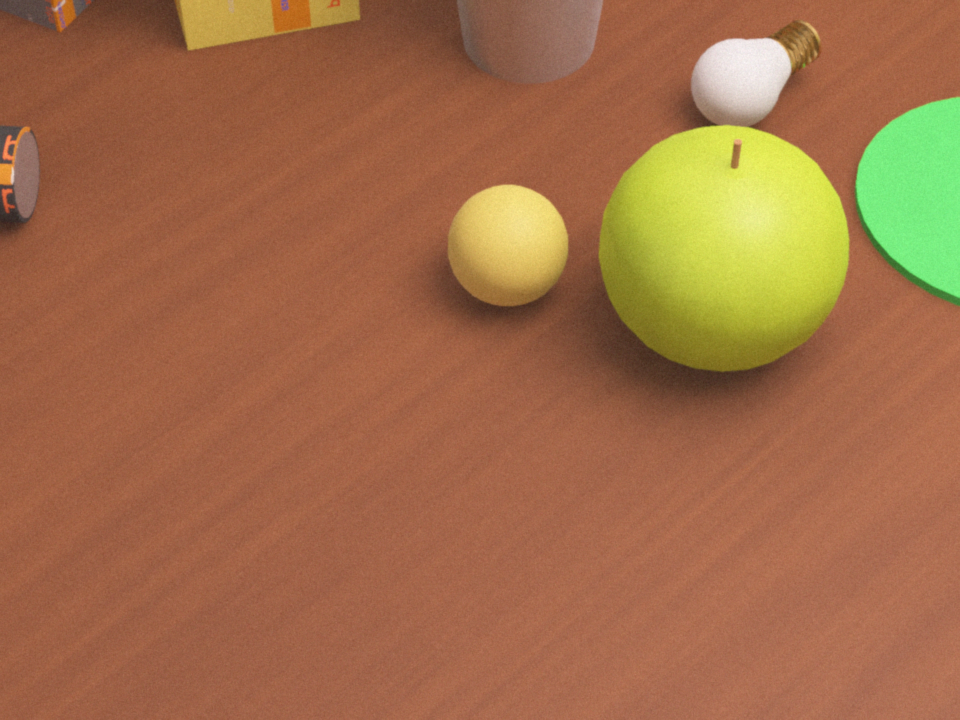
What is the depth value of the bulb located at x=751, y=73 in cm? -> 67 cm
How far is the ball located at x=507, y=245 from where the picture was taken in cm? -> 61 cm
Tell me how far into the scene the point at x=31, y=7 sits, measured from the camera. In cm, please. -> 72 cm
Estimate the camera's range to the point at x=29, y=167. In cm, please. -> 66 cm
